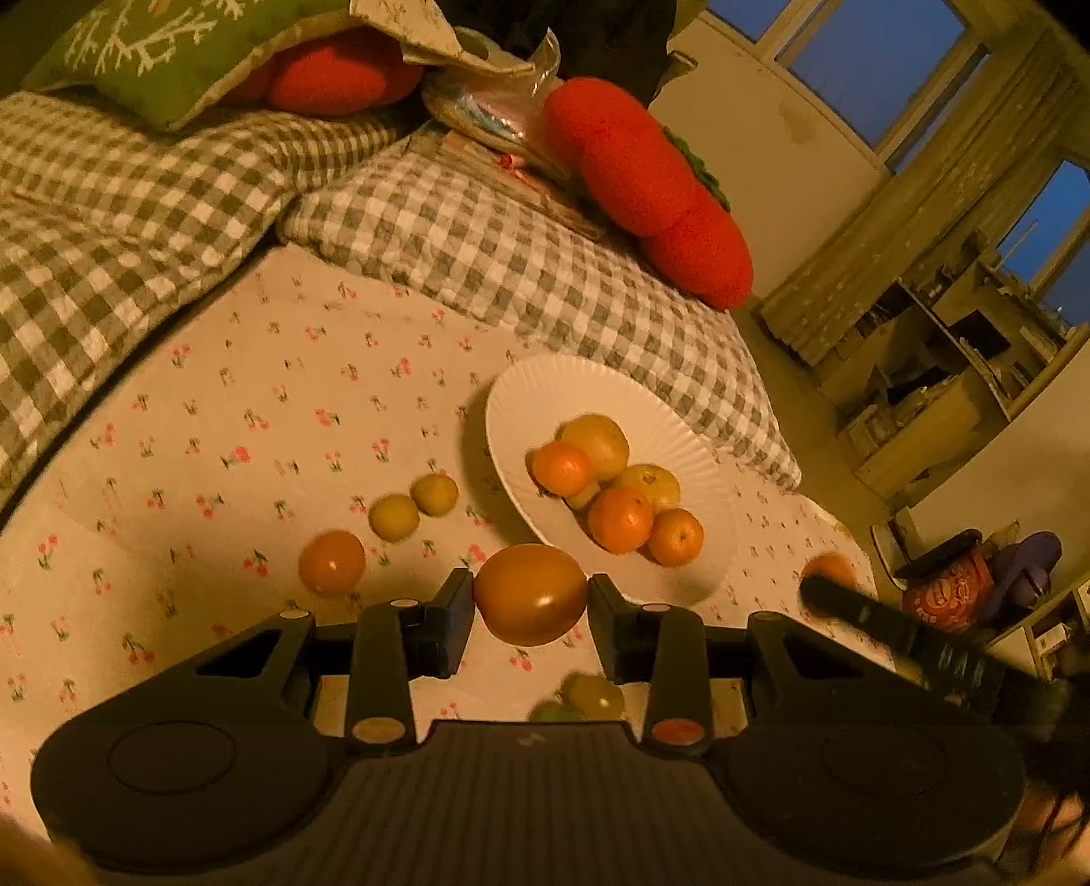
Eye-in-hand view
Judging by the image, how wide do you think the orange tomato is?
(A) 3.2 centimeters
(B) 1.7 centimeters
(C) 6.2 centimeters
(A) 3.2 centimeters
